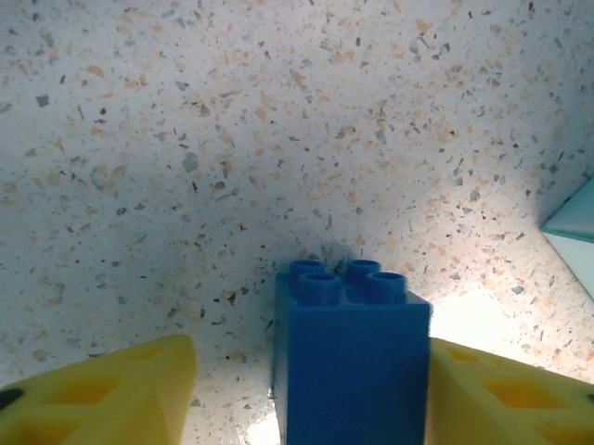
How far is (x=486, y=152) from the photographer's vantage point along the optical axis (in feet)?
0.365

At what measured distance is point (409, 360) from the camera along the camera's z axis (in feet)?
0.254

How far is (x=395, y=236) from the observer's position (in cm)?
10.9

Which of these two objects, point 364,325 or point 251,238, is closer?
point 364,325

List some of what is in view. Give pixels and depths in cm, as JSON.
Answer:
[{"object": "small dark blue studded brick", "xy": [353, 362], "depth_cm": 7.6}, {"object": "box", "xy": [578, 232], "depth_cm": 10.2}]

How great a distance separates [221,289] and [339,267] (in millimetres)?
35

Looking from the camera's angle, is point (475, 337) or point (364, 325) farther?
point (475, 337)

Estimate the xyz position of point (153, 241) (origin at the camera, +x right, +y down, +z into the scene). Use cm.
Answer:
(-3.9, 0.5, 9.8)

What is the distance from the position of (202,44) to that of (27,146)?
5.2cm

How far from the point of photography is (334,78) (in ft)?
0.334

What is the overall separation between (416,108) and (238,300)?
77 millimetres

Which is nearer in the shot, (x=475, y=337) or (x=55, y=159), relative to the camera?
(x=55, y=159)

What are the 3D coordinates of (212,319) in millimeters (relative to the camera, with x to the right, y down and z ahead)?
(-24, 28, 102)

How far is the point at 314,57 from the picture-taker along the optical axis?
10.1 cm

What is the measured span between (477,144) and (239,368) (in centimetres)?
9.8

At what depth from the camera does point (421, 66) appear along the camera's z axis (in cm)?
10.6

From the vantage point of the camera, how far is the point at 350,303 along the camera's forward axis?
76 mm

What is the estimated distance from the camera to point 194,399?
0.339 ft
